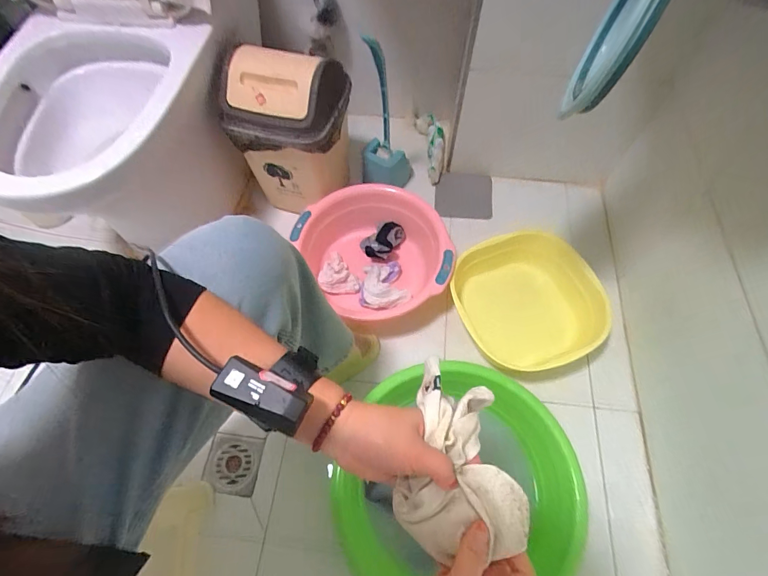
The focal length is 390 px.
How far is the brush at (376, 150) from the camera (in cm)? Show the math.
Edge pixels: (374, 38), (375, 183)
True size parallel to the image plane: about 32.8 cm
Size in the image = sqrt((375 - 374)^2 + (183 - 38)^2) = 145 px
Depth = focal length * true size / size in the image = 390 * 32.8 / 145 = 88.2 cm
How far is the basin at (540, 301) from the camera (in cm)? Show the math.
Edge pixels: (453, 301), (609, 301)
True size parallel to the image plane: about 33.0 cm
Size in the image = 609 - 453 = 156 px
Depth = focal length * true size / size in the image = 390 * 33.0 / 156 = 82.5 cm
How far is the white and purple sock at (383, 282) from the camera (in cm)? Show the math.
Edge pixels: (360, 293), (409, 293)
True size parallel to the image plane: about 11.2 cm
Size in the image = 409 - 360 = 49 px
Depth = focal length * true size / size in the image = 390 * 11.2 / 49 = 89.1 cm
